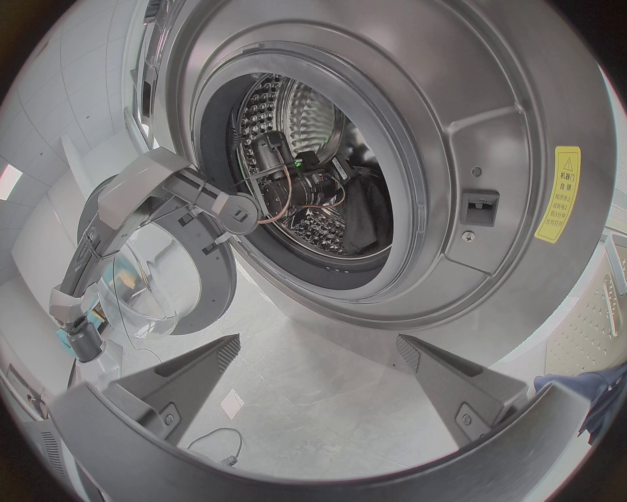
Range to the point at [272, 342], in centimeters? 57.4 centimeters
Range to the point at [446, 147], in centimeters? 6.6 centimeters
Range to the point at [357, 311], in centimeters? 26.0 centimeters
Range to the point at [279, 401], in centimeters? 39.8 centimeters
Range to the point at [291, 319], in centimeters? 62.8 centimeters
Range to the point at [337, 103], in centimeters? 7.6 centimeters
